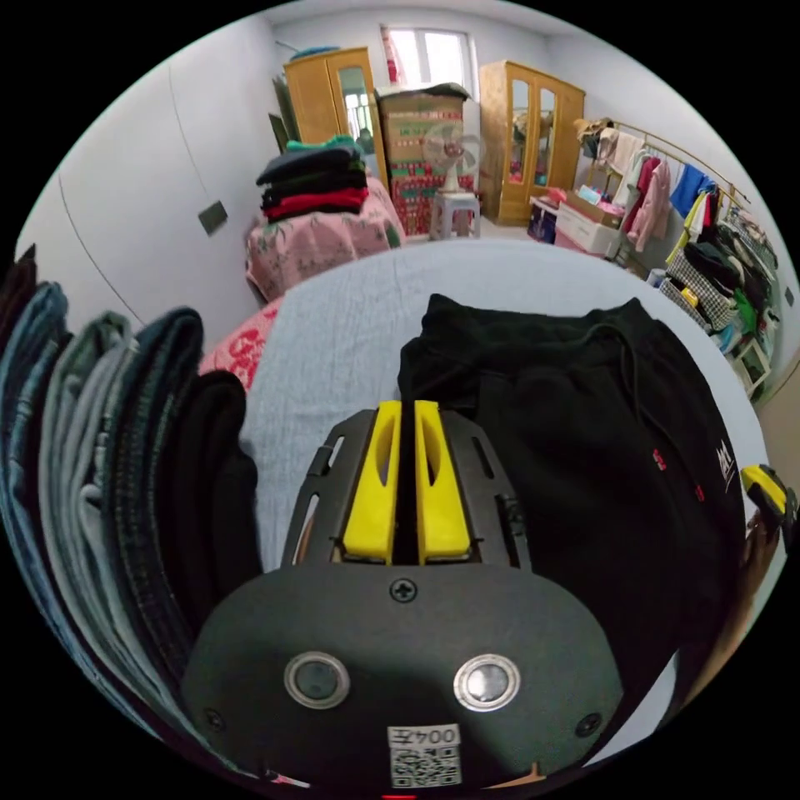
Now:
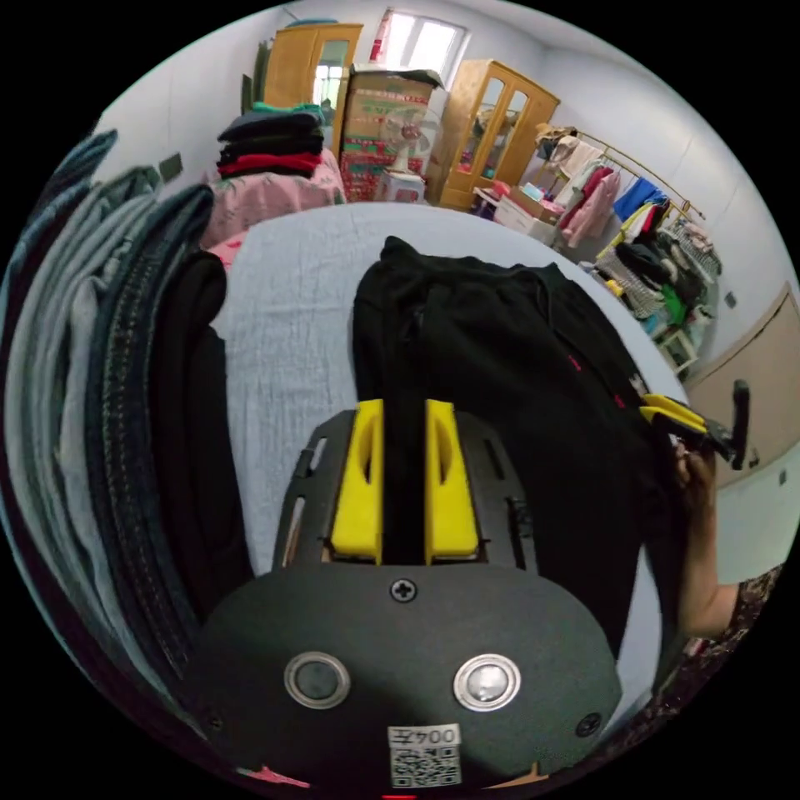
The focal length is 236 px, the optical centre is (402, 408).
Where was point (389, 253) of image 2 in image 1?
[431, 324]
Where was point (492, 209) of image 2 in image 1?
[553, 218]
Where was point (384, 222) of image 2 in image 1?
[431, 272]
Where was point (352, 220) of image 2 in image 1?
[395, 273]
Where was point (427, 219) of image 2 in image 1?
[478, 260]
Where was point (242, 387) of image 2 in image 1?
[272, 504]
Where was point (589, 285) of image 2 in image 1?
[671, 313]
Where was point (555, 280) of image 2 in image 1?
[639, 326]
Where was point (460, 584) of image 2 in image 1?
on the gripper
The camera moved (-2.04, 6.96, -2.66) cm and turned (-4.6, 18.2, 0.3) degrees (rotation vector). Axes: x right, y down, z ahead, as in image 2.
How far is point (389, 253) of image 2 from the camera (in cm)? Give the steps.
Same point in image 1: (431, 324)
Lens distortion: too large to triangulate
Estimated depth ≈ 19.2 cm
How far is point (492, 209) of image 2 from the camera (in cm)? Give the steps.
Same point in image 1: (553, 218)
Lens distortion: too large to triangulate
Estimated depth ≈ 149.5 cm
